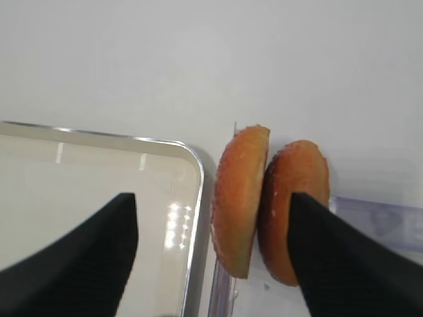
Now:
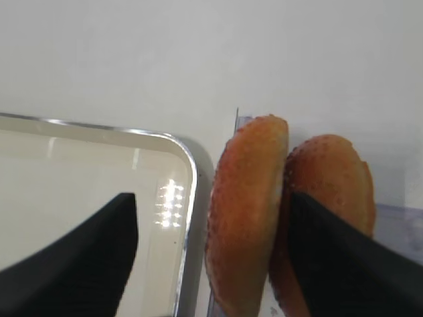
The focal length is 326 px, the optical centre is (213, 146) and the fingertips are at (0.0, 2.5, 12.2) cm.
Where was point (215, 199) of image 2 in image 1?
[217, 183]
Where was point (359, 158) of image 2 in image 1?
[321, 155]
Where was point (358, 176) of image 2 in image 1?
[318, 166]
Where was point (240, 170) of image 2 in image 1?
[235, 161]
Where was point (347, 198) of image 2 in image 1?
[309, 181]
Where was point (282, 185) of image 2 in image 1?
[263, 170]
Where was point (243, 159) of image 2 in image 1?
[237, 153]
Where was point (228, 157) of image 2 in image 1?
[227, 153]
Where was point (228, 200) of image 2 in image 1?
[226, 182]
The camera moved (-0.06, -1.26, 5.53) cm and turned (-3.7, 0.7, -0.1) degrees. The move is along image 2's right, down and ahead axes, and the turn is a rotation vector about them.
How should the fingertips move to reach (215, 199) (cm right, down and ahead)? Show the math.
In image 1: (217, 183)
Lens distortion: small
Without the rotation = (217, 183) rotated by (3.7, -0.7, 0.1) degrees = (213, 162)
Parallax in y = 162 - 199 = -37 px
Pixels from centre = 162 - 146 = 16 px
Depth = (focal length * move down - pixels from centre * move ahead) / parallax = (326 * (-1.26) - 16 * 5.53) / (-37) = (-410.76 - 88.48) / (-37) = -499.24 / (-37) = 13.5 cm
Right of the camera = (x - centre x) * depth / focal length = (215 - 213) * 13.5 / 326 = 0.1 cm
Down from the camera = (y - centre y) * depth / focal length = (199 - 146) * 13.5 / 326 = 2.2 cm
From the fingertips = (right, down, depth) - fingertips = (0.1, 2.2, 13.5) - (0.0, 2.5, 12.2) = (0.1, -0.3, 1.3) cm
Between the fingers? maybe
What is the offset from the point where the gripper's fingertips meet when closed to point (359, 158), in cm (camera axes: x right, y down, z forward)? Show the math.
In image 1: (321, 155)
Lens distortion: small
Without the rotation = (321, 155) rotated by (3.7, -0.7, 0.1) degrees = (317, 134)
Parallax in x = 317 - 359 = -42 px
Pixels from centre = 317 - 213 = 104 px
Depth = (focal length * move right - pixels from centre * move ahead) / parallax = (326 * (-0.06) - 104 * 5.53) / (-42) = (-19.56 - 575.12) / (-42) = -594.68 / (-42) = 14.2 cm
Right of the camera = (x - centre x) * depth / focal length = (359 - 213) * 14.2 / 326 = 6.4 cm
Down from the camera = (y - centre y) * depth / focal length = (158 - 146) * 14.2 / 326 = 0.5 cm
From the fingertips = (right, down, depth) - fingertips = (6.4, 0.5, 14.2) - (0.0, 2.5, 12.2) = (6.4, -2.0, 2.0) cm
Between the fingers? no
